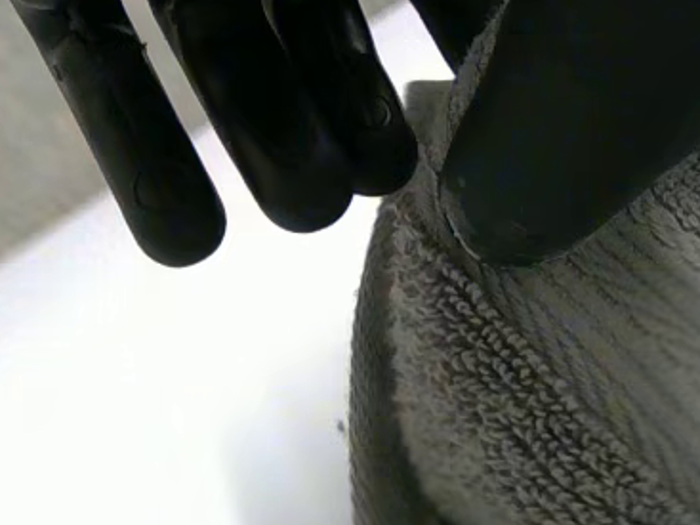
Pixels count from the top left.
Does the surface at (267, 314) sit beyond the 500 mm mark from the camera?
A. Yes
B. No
B

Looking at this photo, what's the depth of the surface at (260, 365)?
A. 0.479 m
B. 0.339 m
B

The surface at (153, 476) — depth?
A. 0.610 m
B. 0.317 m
B

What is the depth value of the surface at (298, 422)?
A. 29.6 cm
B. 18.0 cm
A

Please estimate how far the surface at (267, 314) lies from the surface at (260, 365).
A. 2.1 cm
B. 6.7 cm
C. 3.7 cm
C

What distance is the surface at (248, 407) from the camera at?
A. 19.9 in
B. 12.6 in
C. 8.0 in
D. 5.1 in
B

